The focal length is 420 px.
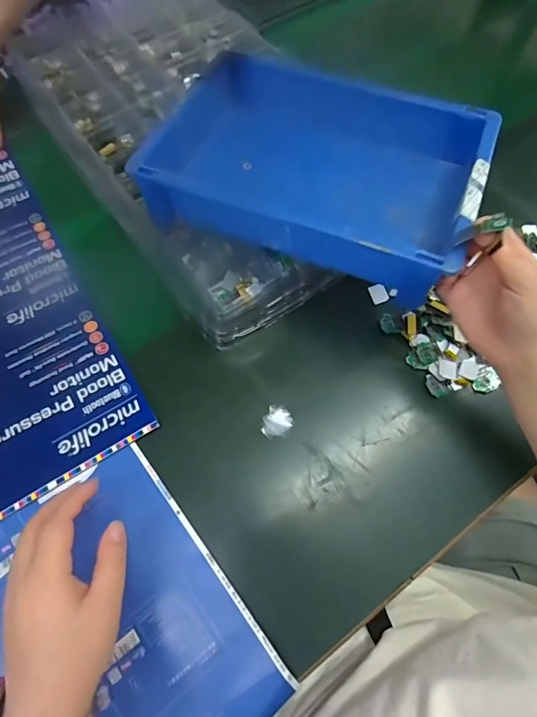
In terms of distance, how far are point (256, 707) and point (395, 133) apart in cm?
54.3

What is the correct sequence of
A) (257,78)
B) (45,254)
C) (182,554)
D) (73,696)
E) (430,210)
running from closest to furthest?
1. (73,696)
2. (182,554)
3. (430,210)
4. (257,78)
5. (45,254)

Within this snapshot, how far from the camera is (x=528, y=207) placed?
0.540 metres

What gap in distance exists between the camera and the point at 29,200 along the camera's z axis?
0.562 m

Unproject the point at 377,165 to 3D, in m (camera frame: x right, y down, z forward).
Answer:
(0.118, -0.209, 0.452)

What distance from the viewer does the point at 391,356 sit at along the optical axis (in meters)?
0.477

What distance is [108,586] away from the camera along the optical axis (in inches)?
11.56

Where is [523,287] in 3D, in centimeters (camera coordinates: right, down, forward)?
(19.6, -5.4, 32.1)

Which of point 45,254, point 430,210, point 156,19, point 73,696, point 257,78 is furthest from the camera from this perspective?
point 156,19

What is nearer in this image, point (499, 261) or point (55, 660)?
point (55, 660)

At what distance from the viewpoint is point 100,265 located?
0.508 meters

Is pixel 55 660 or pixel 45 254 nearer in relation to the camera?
pixel 55 660

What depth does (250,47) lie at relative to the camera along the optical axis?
59.1 centimetres

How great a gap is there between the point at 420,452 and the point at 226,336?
0.333 m

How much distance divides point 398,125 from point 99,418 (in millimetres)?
432

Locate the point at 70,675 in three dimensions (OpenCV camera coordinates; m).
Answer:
(-0.121, 0.194, 0.256)

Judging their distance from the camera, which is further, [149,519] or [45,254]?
[45,254]

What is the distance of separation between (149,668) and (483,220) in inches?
17.57

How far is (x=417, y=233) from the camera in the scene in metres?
0.411

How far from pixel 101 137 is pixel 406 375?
1.591ft

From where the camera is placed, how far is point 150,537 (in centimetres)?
37.6

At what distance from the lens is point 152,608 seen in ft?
1.163

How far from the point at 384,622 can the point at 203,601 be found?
0.545 ft
